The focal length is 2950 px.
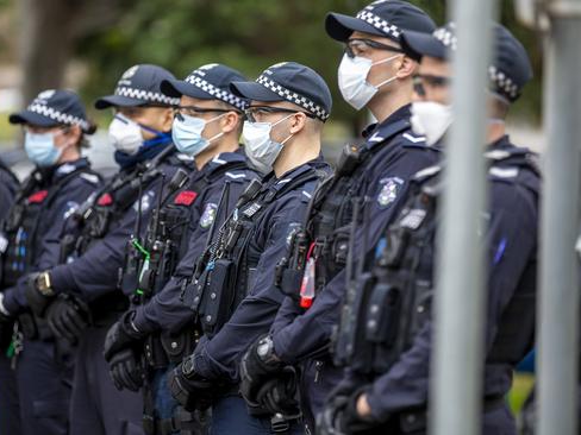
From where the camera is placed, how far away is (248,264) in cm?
1362

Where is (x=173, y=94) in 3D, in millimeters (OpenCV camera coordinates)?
(-631, -663, 15901)

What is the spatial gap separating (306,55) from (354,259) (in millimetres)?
38593

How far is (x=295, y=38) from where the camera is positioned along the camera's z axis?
164ft

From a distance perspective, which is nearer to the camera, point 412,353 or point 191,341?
point 412,353

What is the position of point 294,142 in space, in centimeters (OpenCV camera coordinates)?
(2, -35, 1377)

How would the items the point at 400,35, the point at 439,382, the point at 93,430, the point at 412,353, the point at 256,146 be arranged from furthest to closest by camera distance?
1. the point at 93,430
2. the point at 256,146
3. the point at 400,35
4. the point at 412,353
5. the point at 439,382

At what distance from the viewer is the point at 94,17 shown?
4610cm

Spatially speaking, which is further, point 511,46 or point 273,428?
point 273,428

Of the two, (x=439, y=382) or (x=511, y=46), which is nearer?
(x=439, y=382)

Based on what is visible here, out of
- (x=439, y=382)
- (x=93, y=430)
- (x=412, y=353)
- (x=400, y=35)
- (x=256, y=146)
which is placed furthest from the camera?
(x=93, y=430)

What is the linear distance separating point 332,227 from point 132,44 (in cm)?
3926

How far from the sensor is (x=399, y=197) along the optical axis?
10668 mm

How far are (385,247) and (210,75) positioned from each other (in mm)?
5595

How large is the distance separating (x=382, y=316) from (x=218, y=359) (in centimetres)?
338

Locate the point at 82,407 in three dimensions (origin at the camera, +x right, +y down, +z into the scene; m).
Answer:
(-1.17, 1.07, 16.58)

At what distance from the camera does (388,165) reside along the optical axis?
442 inches

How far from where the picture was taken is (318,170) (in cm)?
1349

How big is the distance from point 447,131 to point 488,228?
2.35ft

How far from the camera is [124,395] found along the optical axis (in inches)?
650

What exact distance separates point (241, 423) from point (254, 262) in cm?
78

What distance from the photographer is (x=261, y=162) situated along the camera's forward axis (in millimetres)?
13921

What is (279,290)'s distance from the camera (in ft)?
41.8
